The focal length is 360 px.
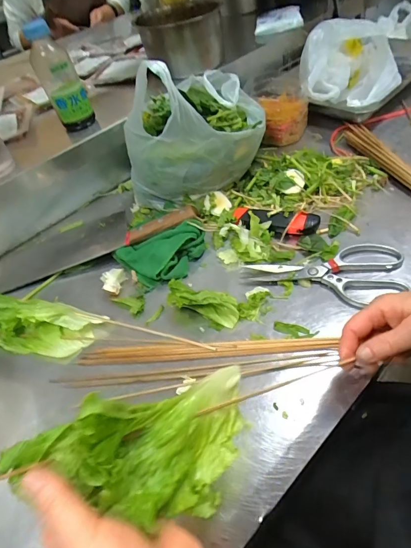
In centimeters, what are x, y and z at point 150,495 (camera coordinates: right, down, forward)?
(-3.6, 14.6, 25.5)

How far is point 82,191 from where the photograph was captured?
0.753m

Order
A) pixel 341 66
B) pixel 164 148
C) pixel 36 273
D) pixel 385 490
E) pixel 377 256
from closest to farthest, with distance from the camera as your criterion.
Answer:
pixel 385 490, pixel 377 256, pixel 164 148, pixel 36 273, pixel 341 66

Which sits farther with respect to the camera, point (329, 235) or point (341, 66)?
point (341, 66)

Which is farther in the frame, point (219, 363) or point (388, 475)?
point (219, 363)

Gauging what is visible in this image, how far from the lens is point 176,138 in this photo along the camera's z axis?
547 millimetres

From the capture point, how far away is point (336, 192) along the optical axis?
1.984ft

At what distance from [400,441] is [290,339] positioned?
0.155 meters

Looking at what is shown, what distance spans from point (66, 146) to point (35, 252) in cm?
21.9

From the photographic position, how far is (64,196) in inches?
28.96

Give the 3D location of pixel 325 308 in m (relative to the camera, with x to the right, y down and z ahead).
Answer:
(0.157, 0.045, 0.468)

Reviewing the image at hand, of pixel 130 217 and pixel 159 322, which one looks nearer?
pixel 159 322

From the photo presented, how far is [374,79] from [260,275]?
64.4 centimetres

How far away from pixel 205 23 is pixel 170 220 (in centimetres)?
45.5

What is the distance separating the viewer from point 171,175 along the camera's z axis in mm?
600

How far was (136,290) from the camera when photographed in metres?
0.570

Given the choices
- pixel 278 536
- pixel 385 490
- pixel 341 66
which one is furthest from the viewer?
pixel 341 66

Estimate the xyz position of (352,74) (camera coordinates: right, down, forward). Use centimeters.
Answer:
(35.6, -48.3, 82.2)

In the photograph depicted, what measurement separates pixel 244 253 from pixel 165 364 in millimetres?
201

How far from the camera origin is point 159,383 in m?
0.458

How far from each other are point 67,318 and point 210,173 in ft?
1.063

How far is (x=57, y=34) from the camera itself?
146.9cm

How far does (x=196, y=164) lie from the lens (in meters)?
0.592
